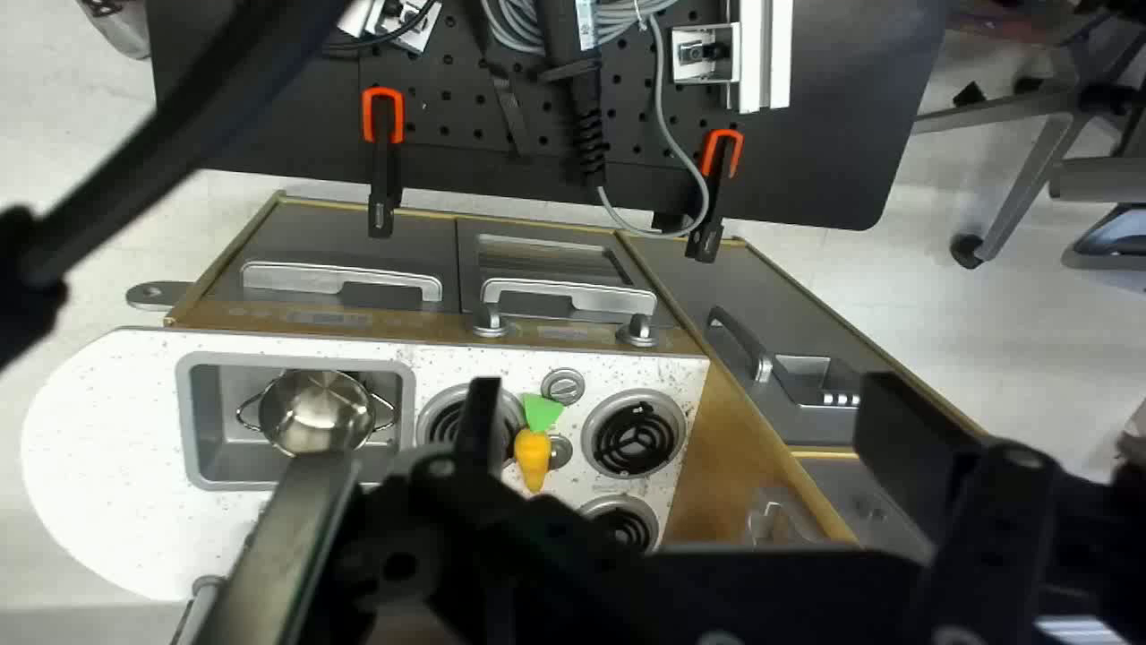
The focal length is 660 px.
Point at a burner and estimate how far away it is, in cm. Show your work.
Pixel: (634, 437)
Edge pixels: (601, 466), (664, 418)
Size in the image = sqrt((664 - 601)**2 + (466 - 418)**2) = 79 px
True size ~ 9.8 cm
Distance from the camera = focal length * true size / size in the image = 660 * 9.8 / 79 = 81.9 cm
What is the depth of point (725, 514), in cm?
72.3
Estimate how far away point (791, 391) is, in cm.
73.5
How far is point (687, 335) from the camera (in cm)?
81.0
